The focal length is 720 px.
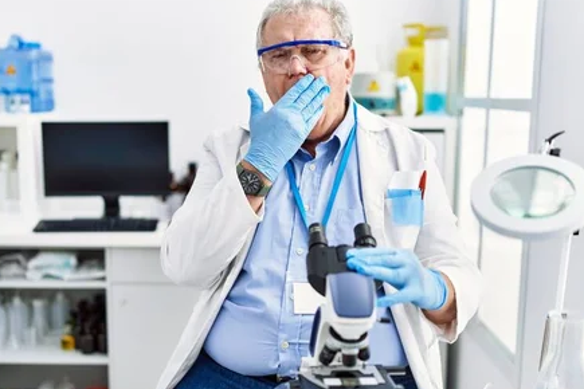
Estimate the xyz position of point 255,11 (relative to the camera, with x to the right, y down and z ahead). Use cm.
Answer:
(-16, -82, 324)

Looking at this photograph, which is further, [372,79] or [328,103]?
[372,79]

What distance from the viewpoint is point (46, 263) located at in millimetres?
2879

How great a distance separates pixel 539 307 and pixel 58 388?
2132 mm

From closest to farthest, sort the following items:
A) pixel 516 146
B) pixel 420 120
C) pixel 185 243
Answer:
1. pixel 185 243
2. pixel 516 146
3. pixel 420 120

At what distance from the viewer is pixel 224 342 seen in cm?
170

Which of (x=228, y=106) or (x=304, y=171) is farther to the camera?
(x=228, y=106)

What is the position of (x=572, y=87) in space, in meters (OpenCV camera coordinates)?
(0.72, -0.27, 1.88)

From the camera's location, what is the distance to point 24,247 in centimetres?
297

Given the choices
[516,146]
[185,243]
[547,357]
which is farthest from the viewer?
[516,146]

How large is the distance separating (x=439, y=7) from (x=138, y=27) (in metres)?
1.35

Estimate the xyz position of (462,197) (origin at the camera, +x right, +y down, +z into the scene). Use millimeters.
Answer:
(702, 15, 2985)

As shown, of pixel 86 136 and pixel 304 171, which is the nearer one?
pixel 304 171

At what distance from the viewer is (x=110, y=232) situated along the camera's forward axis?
9.30 feet

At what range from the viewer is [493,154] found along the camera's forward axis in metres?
2.62

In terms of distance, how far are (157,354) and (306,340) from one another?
1.38 m

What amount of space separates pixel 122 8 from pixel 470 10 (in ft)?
4.94

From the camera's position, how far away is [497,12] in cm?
261

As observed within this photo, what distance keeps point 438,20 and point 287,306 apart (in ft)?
6.59

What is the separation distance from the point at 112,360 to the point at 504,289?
1.55 metres

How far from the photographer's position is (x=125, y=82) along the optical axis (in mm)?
3258

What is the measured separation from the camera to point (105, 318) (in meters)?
3.00

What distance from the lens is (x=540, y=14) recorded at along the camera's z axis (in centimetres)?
209
